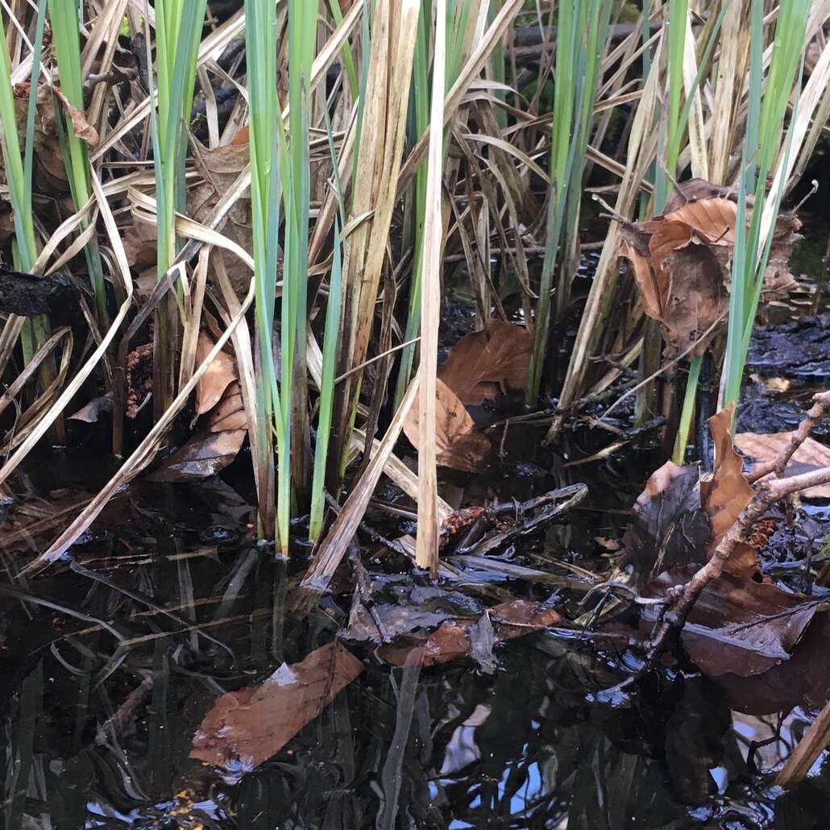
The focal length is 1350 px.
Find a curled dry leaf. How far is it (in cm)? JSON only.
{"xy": [696, 263], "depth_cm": 63.5}
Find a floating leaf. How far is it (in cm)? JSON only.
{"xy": [470, 633], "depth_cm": 55.4}
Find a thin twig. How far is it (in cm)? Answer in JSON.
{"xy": [770, 500], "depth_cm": 49.0}
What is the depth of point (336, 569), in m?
0.591
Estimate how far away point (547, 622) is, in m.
0.562
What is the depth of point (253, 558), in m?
0.610
